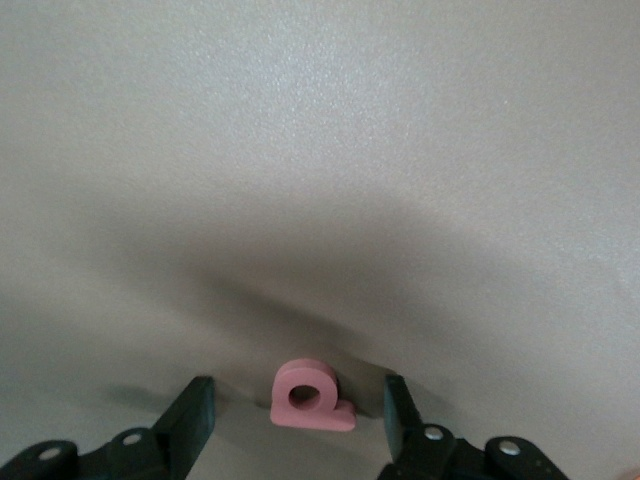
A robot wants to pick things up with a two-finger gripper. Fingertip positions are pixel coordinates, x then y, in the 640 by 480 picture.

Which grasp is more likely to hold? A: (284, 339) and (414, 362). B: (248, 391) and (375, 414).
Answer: B

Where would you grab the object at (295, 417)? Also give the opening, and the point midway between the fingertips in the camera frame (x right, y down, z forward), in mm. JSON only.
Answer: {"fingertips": [[309, 444], [318, 333]], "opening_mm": 46, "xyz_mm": [-3, 56, 147]}

